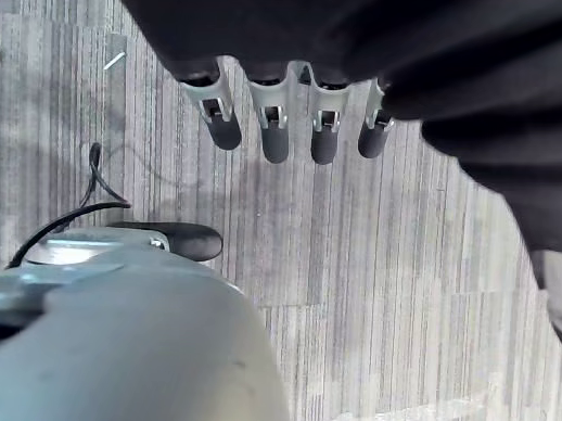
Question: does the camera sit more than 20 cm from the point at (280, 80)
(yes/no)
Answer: no

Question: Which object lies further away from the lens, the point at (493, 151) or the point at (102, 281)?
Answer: the point at (102, 281)

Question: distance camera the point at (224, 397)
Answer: approx. 11.2 cm

